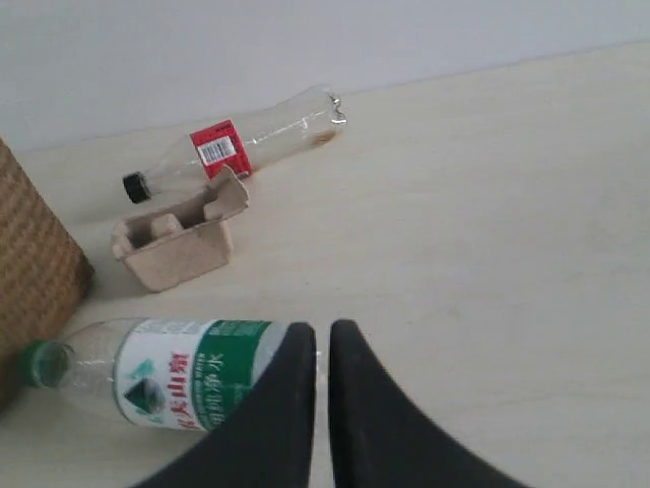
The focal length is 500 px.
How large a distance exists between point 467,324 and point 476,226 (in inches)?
3.95

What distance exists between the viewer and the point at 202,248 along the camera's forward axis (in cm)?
42.5

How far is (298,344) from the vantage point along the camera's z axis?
0.333ft

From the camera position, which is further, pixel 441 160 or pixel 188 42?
pixel 188 42

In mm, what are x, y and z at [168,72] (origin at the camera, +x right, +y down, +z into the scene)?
(-208, -201, 676)

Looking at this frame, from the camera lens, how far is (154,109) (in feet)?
2.34

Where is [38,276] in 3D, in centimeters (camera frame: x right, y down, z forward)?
(-22.4, 4.2, 39.7)

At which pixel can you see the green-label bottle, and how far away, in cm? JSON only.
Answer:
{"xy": [168, 381], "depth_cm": 28.2}

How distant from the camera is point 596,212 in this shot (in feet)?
1.25

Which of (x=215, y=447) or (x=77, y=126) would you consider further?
(x=77, y=126)

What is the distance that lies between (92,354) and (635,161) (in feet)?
1.42

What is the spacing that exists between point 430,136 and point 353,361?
0.46 metres

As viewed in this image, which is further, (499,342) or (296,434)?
(499,342)

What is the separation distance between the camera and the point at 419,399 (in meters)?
0.29

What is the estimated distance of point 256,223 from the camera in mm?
480

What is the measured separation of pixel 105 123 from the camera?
0.74 metres

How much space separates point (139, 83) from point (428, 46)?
1.274ft

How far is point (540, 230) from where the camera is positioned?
0.38 meters
